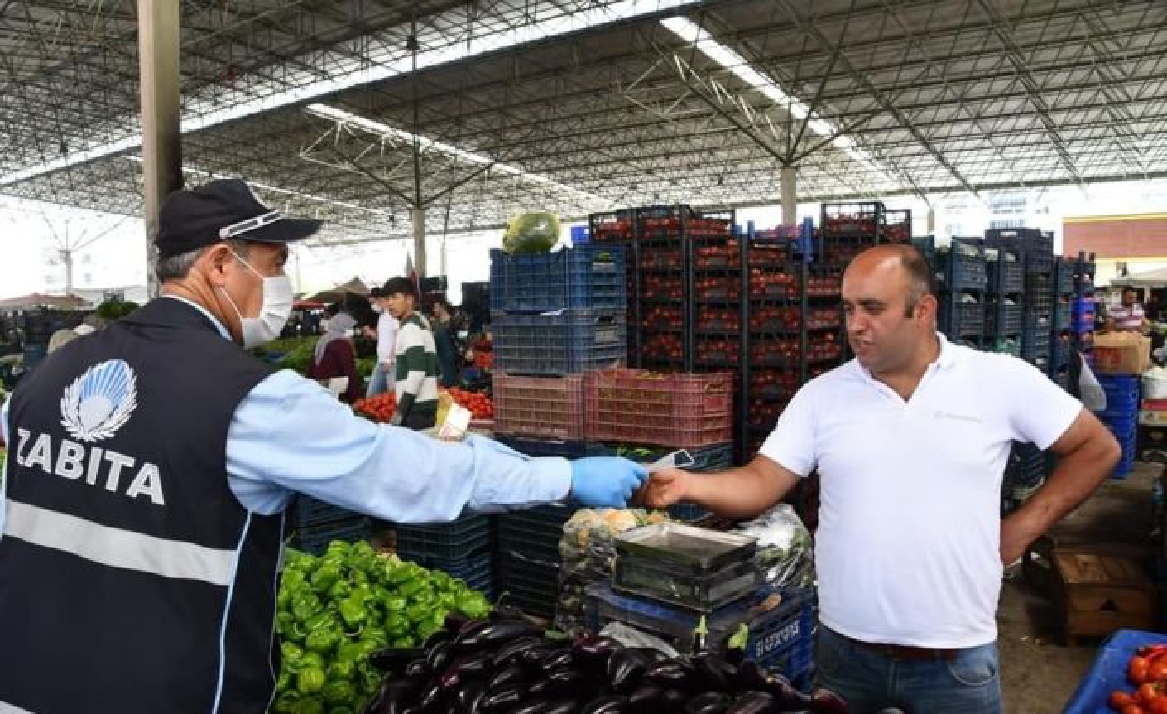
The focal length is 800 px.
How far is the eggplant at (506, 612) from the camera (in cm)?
240.6
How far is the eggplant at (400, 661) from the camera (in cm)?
225.0
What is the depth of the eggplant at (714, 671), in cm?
186.7
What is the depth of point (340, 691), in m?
2.621
